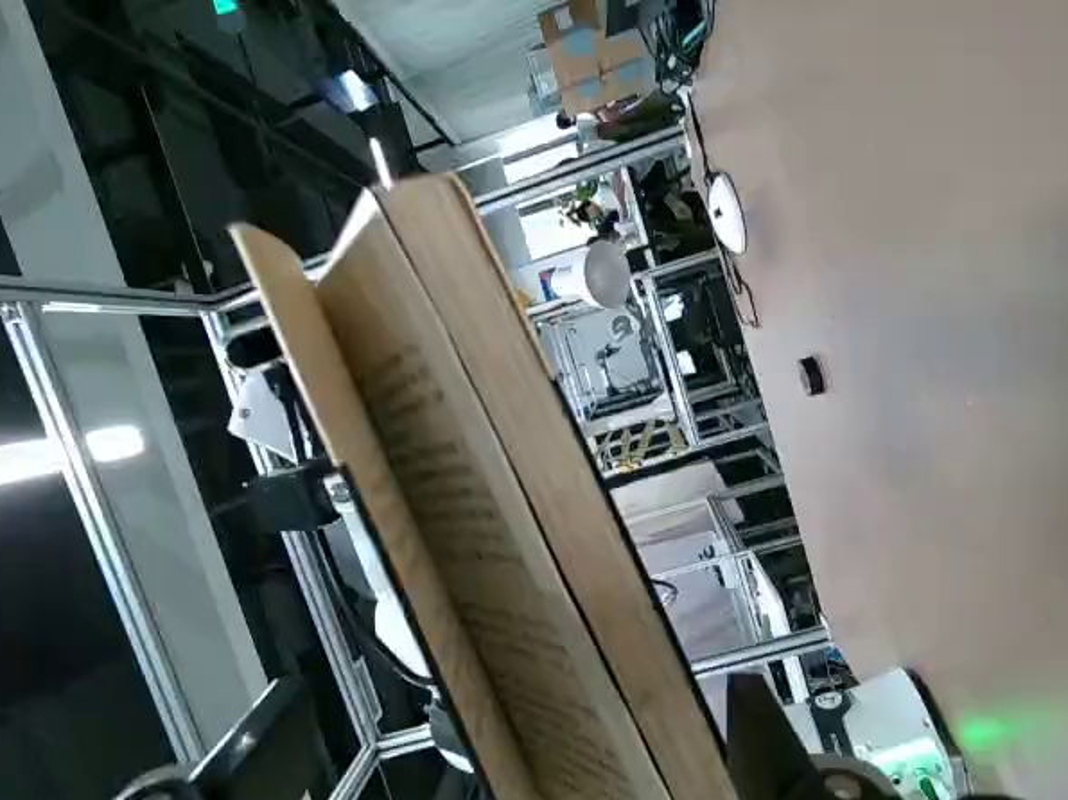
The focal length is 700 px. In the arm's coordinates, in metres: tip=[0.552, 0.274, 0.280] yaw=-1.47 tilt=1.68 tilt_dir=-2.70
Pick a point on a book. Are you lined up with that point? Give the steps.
Book: at (424, 377)
Where the gripper would land, going straight down: (579, 664)
Gap right in the image ≈ -0.064 m
Gap up in the image ≈ -0.032 m (measured in the arm's xy plane; from this camera angle, the point appears above the landing spot)
Image right, in the arm's axes = (cos(yaw), sin(yaw)) = (cos(-1.47), sin(-1.47)) = (0.101, -0.995)
Image up, in the arm's axes = (-sin(yaw), cos(yaw)) = (0.995, 0.101)
Move = gap right × image right + gap up × image up = -0.064 × (0.101, -0.995) + (-0.032) × (0.995, 0.101) = (-0.038, 0.060) m
Goal = tip + move = (0.552, 0.274) + (-0.038, 0.060) = (0.514, 0.334) m
Distance to move = √((-0.038)² + 0.060²) = 0.071 m
Lined up (within 0.02 m)? 0.071 ≥ 0.02, so no
